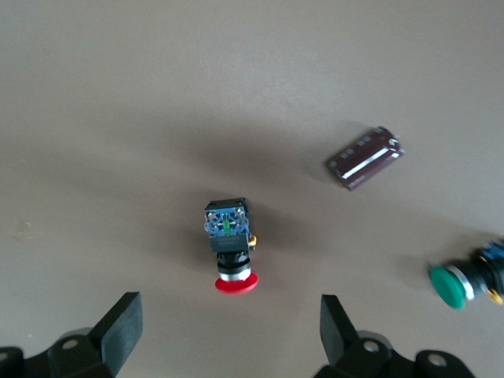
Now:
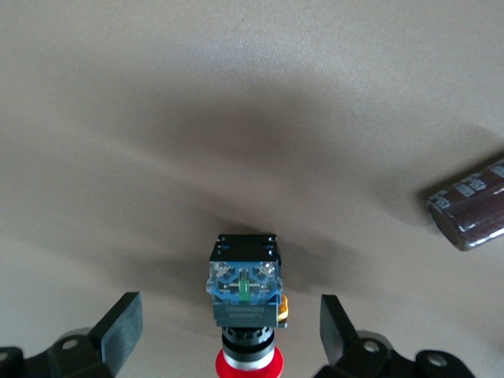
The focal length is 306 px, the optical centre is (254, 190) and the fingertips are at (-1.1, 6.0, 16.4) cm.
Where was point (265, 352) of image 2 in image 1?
[244, 268]
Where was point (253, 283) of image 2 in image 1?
[231, 221]
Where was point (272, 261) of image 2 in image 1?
[240, 206]
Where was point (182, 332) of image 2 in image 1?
[192, 271]
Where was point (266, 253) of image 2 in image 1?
[238, 204]
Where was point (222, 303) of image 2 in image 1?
[214, 236]
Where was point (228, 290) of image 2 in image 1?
[217, 228]
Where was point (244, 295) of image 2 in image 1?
[226, 230]
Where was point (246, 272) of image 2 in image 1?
[226, 215]
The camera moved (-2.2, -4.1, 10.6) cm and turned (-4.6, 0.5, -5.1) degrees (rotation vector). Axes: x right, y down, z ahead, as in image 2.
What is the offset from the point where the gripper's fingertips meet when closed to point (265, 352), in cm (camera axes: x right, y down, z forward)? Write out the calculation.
In image 1: (244, 268)
Lens distortion: small
Without the rotation = (244, 268) rotated by (4.6, -0.5, 5.1) degrees = (236, 241)
Parallax in y = 241 - 352 = -111 px
Pixels from centre = 241 - 190 = 51 px
Depth = (focal length * move down - pixels from centre * move ahead) / parallax = (306 * (-4.1) - 51 * 10.6) / (-111) = (-1254.6 - 540.6) / (-111) = -1795.2 / (-111) = 16.2 cm
Right of the camera = (x - centre x) * depth / focal length = (265 - 254) * 16.2 / 306 = 0.6 cm
Down from the camera = (y - centre y) * depth / focal length = (352 - 190) * 16.2 / 306 = 8.6 cm
From the fingertips = (right, down, depth) - fingertips = (0.6, 8.6, 16.2) - (-1.1, 6.0, 16.4) = (1.7, 2.6, -0.2) cm
Is that point where the fingertips would close? no
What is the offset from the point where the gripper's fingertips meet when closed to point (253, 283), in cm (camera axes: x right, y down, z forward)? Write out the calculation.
In image 1: (231, 221)
Lens distortion: small
Without the rotation = (231, 221) rotated by (4.6, -0.5, 5.1) degrees = (227, 194)
Parallax in y = 194 - 283 = -89 px
Pixels from centre = 194 - 190 = 4 px
Depth = (focal length * move down - pixels from centre * move ahead) / parallax = (306 * (-4.1) - 4 * 10.6) / (-89) = (-1254.6 - 42.4) / (-89) = -1297 / (-89) = 14.6 cm
Right of the camera = (x - centre x) * depth / focal length = (253 - 254) * 14.6 / 306 = 0.0 cm
Down from the camera = (y - centre y) * depth / focal length = (283 - 190) * 14.6 / 306 = 4.4 cm
From the fingertips = (right, down, depth) - fingertips = (0.0, 4.4, 14.6) - (-1.1, 6.0, 16.4) = (1.1, -1.6, -1.8) cm
Is that point where the fingertips would close? maybe
